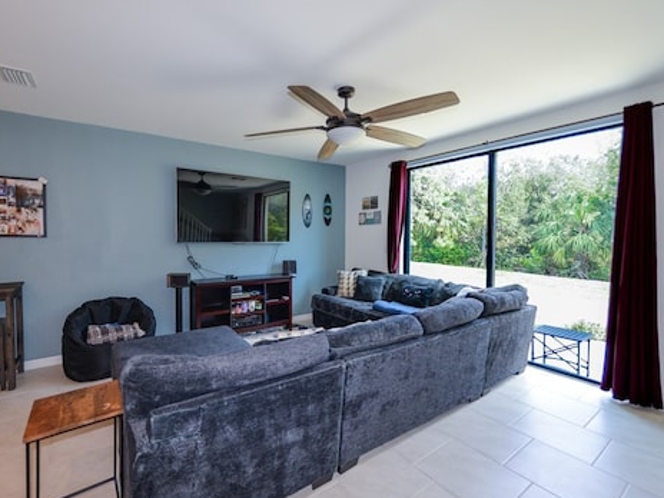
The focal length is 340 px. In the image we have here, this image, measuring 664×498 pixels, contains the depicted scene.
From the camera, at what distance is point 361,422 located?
199 centimetres

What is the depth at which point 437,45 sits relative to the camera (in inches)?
85.6

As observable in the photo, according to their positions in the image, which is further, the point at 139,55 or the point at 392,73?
the point at 392,73

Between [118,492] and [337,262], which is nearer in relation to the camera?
[118,492]

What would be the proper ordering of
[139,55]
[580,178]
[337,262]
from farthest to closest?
[337,262], [580,178], [139,55]

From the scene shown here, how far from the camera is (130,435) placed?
4.12 ft

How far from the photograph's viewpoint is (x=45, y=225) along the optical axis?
313 centimetres

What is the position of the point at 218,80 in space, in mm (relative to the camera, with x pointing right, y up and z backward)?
(-868, 1262, -2491)

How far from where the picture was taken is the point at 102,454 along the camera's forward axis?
198 centimetres

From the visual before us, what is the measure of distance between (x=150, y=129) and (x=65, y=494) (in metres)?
3.29

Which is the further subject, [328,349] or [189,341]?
[189,341]

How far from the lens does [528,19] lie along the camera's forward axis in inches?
77.7

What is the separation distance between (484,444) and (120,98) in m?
3.79

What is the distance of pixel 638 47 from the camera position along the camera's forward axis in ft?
7.76

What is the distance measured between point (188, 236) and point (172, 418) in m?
3.06

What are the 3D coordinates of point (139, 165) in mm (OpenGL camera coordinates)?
(-2198, 950, -3671)

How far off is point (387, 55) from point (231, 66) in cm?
104

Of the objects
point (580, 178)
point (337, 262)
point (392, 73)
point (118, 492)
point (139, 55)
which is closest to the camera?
point (118, 492)

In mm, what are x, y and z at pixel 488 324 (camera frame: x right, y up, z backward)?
(1205, -590, -2820)

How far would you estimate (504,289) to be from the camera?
3.36m

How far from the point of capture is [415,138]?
3.12 meters

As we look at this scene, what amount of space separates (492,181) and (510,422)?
2.55 metres

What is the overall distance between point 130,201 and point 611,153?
4772 mm
